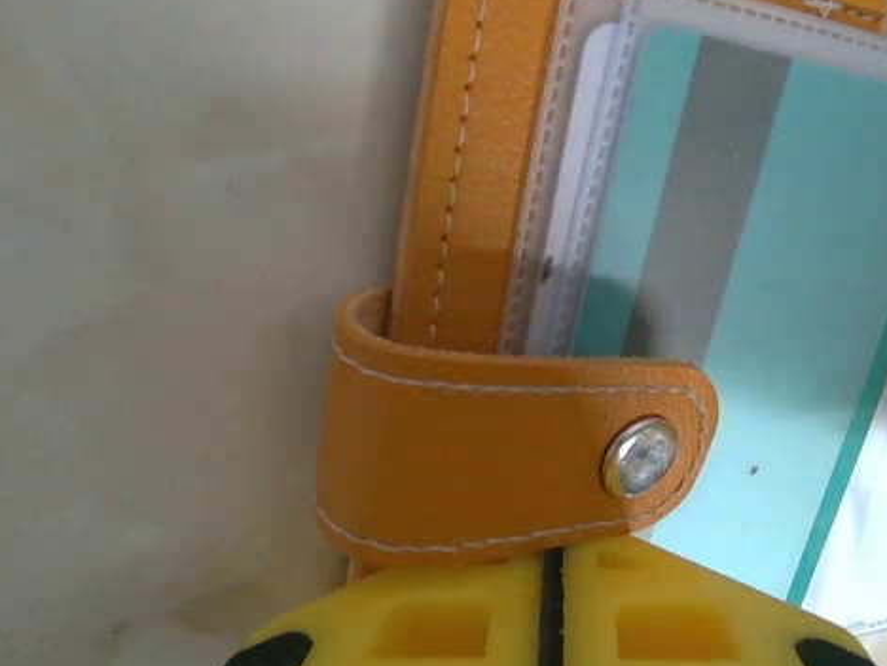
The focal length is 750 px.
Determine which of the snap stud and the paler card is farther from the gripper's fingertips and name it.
The paler card.
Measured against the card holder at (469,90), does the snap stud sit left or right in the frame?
Right.
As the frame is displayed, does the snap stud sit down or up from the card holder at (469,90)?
Down.
